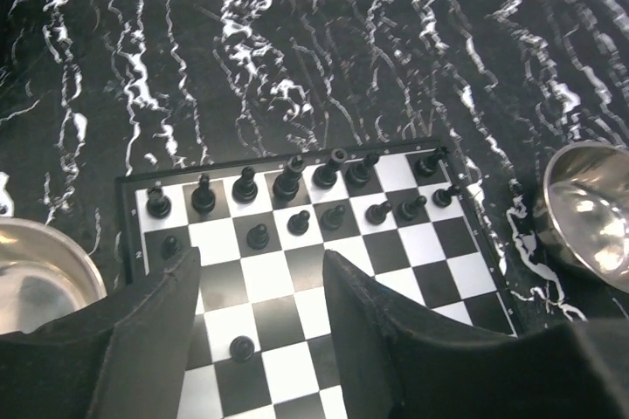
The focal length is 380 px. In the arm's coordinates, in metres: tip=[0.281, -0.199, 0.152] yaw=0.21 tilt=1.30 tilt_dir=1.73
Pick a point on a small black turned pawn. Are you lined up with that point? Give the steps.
Small black turned pawn: pixel (410, 209)
Spot straight below the gripper: (229, 309)
Gap right in the picture ≈ 0.137 m
Gap up in the picture ≈ 0.080 m
Picture right, in the arm's axes = (cos(yaw), sin(yaw)) = (cos(0.21), sin(0.21)) = (0.978, 0.208)
Picture up, in the arm's axes = (-sin(yaw), cos(yaw)) = (-0.208, 0.978)
Move = gap right × picture right + gap up × picture up = 0.137 × (0.978, 0.208) + 0.080 × (-0.208, 0.978) = (0.117, 0.107) m
Goal = tip + move = (0.281, -0.199) + (0.117, 0.107) = (0.398, -0.092) m
Distance to move = √(0.117² + 0.107²) = 0.159 m
Lined up (within 0.02 m)? 0.159 ≥ 0.02, so no
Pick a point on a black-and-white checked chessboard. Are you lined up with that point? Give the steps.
Black-and-white checked chessboard: pixel (425, 255)
Spot straight below the gripper: (229, 309)
Gap right in the picture ≈ 0.149 m
Gap up in the picture ≈ 0.046 m
Picture right, in the arm's axes = (cos(yaw), sin(yaw)) = (cos(0.21), sin(0.21)) = (0.978, 0.208)
Picture up, in the arm's axes = (-sin(yaw), cos(yaw)) = (-0.208, 0.978)
Move = gap right × picture right + gap up × picture up = 0.149 × (0.978, 0.208) + 0.046 × (-0.208, 0.978) = (0.136, 0.076) m
Goal = tip + move = (0.281, -0.199) + (0.136, 0.076) = (0.417, -0.123) m
Distance to move = √(0.136² + 0.076²) = 0.156 m
Lined up (within 0.02 m)? 0.156 ≥ 0.02, so no
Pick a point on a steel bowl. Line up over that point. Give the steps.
Steel bowl: pixel (587, 211)
Spot straight below the gripper: (229, 309)
Gap right in the picture ≈ 0.334 m
Gap up in the picture ≈ 0.103 m
Picture right, in the arm's axes = (cos(yaw), sin(yaw)) = (cos(0.21), sin(0.21)) = (0.978, 0.208)
Picture up, in the arm's axes = (-sin(yaw), cos(yaw)) = (-0.208, 0.978)
Move = gap right × picture right + gap up × picture up = 0.334 × (0.978, 0.208) + 0.103 × (-0.208, 0.978) = (0.305, 0.170) m
Goal = tip + move = (0.281, -0.199) + (0.305, 0.170) = (0.586, -0.029) m
Distance to move = √(0.305² + 0.170²) = 0.349 m
Lined up to begin with (within 0.02 m)? 0.349 ≥ 0.02, so no
